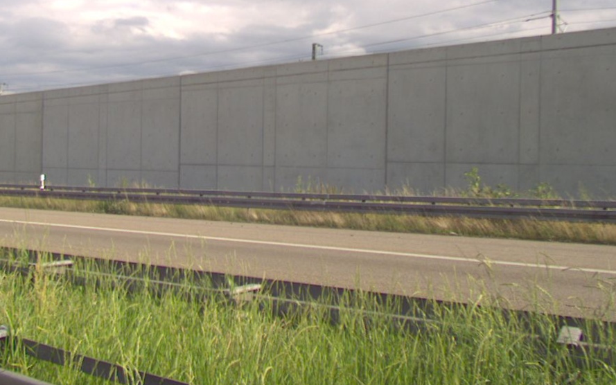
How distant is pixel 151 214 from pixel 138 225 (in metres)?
3.94

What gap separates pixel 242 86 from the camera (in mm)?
29353

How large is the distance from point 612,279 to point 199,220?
13.9 meters

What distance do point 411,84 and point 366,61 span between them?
78.1 inches

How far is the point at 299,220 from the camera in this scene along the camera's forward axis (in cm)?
2097

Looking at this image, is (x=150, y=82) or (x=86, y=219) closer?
(x=86, y=219)

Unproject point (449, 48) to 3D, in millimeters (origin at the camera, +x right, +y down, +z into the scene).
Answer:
(4790, -4898, 25025)

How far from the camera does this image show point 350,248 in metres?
14.9

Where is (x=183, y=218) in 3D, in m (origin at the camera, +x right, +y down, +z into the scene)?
(-4.19, 0.86, 22.99)

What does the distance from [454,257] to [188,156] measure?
19.6 meters

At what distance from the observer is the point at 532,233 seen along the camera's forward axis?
17812 millimetres

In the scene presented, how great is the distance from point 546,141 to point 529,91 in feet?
5.51

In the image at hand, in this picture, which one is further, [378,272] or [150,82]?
[150,82]

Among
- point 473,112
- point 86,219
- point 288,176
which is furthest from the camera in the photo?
point 288,176

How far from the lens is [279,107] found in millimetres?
28477

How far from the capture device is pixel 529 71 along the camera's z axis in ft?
78.0

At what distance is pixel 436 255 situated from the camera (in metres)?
13.7

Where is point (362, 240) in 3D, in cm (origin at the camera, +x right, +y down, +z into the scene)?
(118, 106, 1628)

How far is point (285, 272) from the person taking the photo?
35.0ft

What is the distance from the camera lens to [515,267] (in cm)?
1202

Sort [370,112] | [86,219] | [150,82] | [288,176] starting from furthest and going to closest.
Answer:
[150,82] > [288,176] > [370,112] > [86,219]

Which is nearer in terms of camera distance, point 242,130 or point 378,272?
point 378,272

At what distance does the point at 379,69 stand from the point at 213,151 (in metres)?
8.25
